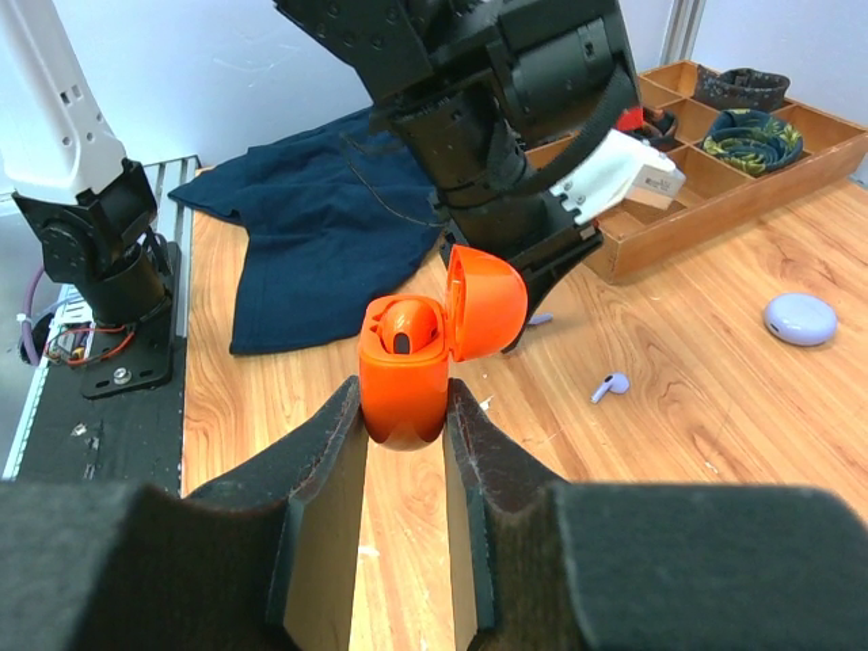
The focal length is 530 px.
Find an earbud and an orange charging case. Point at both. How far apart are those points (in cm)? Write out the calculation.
Earbud: pixel (408, 324), depth ≈ 11.4 cm
Orange charging case: pixel (404, 387), depth ≈ 11.1 cm
Offset across the image ≈ 1.3 cm
Depth offset = 11.4 - 11.1 = 0.3 cm
Distance = √(offset across the image² + depth offset²) = √(1.3² + 0.3²) = 1.3 cm
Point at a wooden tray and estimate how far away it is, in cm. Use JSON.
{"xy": [719, 197], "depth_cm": 48.5}
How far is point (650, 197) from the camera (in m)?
0.33
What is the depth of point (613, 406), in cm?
39.1
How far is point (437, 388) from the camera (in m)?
0.11
